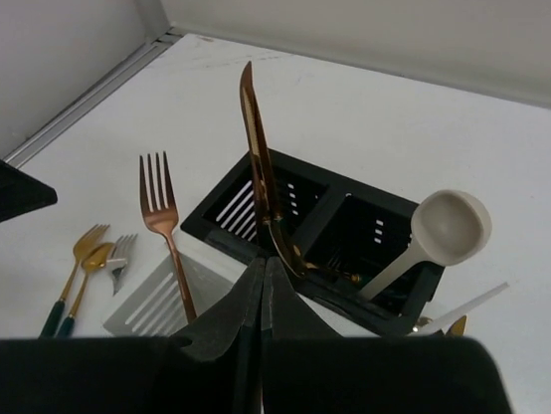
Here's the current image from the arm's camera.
How far is the surface at (169,148) from the surface at (133,163)?
roughly 5.4 centimeters
What's the depth to the surface at (169,148)?
roughly 57.1 centimeters
In this photo, does the surface at (133,163) lie less than 70 centimeters from the point the shot was taken from? (Y/N)
Y
Compare the depth of the surface at (400,228) and the surface at (8,284); which is closer to the camera?
the surface at (400,228)
